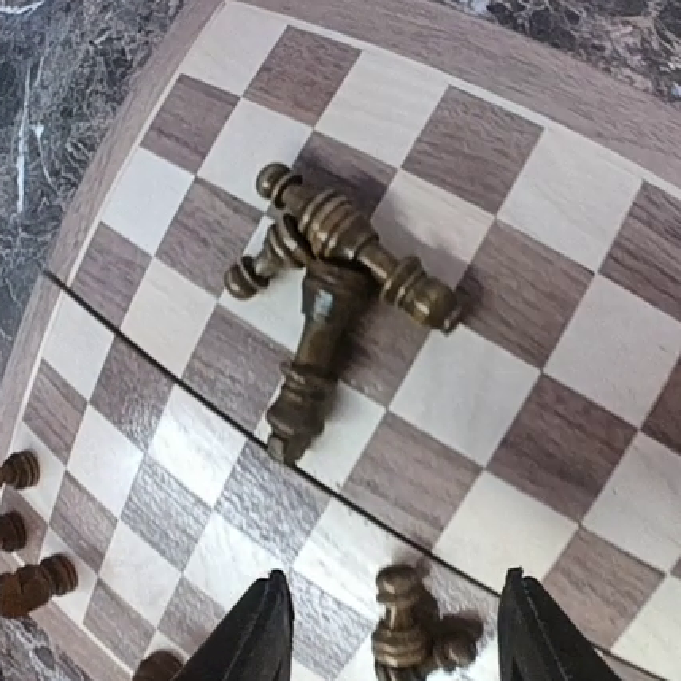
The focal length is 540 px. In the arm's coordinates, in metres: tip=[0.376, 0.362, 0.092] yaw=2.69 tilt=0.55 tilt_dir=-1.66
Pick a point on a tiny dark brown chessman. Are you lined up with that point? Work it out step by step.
Tiny dark brown chessman: at (3, 534)
Going straight down, the gripper lands at: (434, 529)
Error right in the picture ≈ -0.173 m
Error up in the picture ≈ -0.025 m
Picture right, in the arm's axes = (cos(yaw), sin(yaw)) = (cos(2.69), sin(2.69)) = (-0.900, 0.436)
Picture up, in the arm's axes = (-sin(yaw), cos(yaw)) = (-0.436, -0.900)
Move = error right · picture right + error up · picture up = -0.173 · (-0.900, 0.436) + (-0.025) · (-0.436, -0.900) = (0.167, -0.053) m
New position = tip + move = (0.376, 0.362) + (0.167, -0.053) = (0.543, 0.309) m
Length of the move = √(0.167² + (-0.053)²) = 0.175 m
Lined up (within 0.02 m)? 0.175 ≥ 0.02, so no
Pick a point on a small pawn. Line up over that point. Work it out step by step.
Small pawn: at (21, 589)
Going straight down, the gripper lands at: (434, 529)
Error right in the picture ≈ -0.144 m
Error up in the picture ≈ -0.036 m
Picture right, in the arm's axes = (cos(yaw), sin(yaw)) = (cos(2.69), sin(2.69)) = (-0.900, 0.436)
Picture up, in the arm's axes = (-sin(yaw), cos(yaw)) = (-0.436, -0.900)
Move = error right · picture right + error up · picture up = -0.144 · (-0.900, 0.436) + (-0.036) · (-0.436, -0.900) = (0.145, -0.030) m
New position = tip + move = (0.376, 0.362) + (0.145, -0.030) = (0.521, 0.332) m
Length of the move = √(0.145² + (-0.030)²) = 0.148 m
Lined up before the move (within 0.02 m)? 0.148 ≥ 0.02, so no
